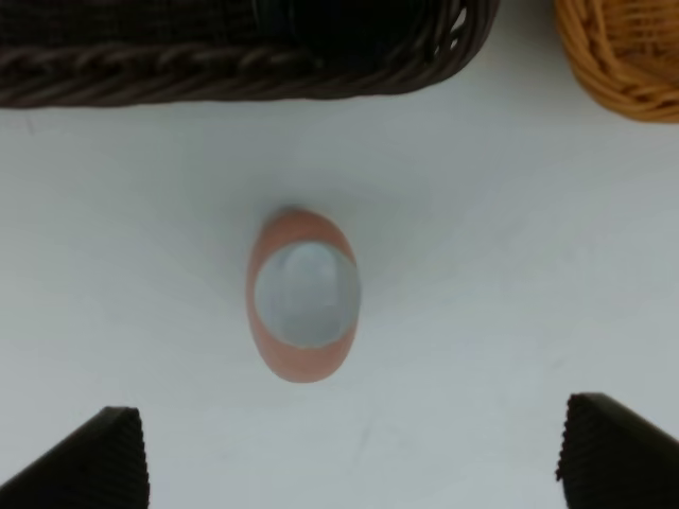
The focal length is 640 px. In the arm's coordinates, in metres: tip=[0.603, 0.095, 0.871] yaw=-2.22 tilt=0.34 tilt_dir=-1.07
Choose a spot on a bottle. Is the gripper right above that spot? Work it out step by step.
Bottle: at (302, 294)
Spot straight below the gripper: (329, 353)
Offset right in the image ~ -0.008 m
Offset up in the image ~ 0.018 m
Image right, in the arm's axes = (cos(yaw), sin(yaw)) = (cos(-2.22), sin(-2.22)) = (-0.605, -0.797)
Image up, in the arm's axes = (-sin(yaw), cos(yaw)) = (0.797, -0.605)
Move = offset right * image right + offset up * image up = -0.008 * (-0.605, -0.797) + 0.018 * (0.797, -0.605) = (0.019, -0.005) m
Goal = tip + move = (0.603, 0.095) + (0.019, -0.005) = (0.622, 0.090) m
Length of the move = sqrt(0.019**2 + (-0.005)**2) = 0.01965 m
Lined up (within 0.02 m)? 0.01965 < 0.02, so yes
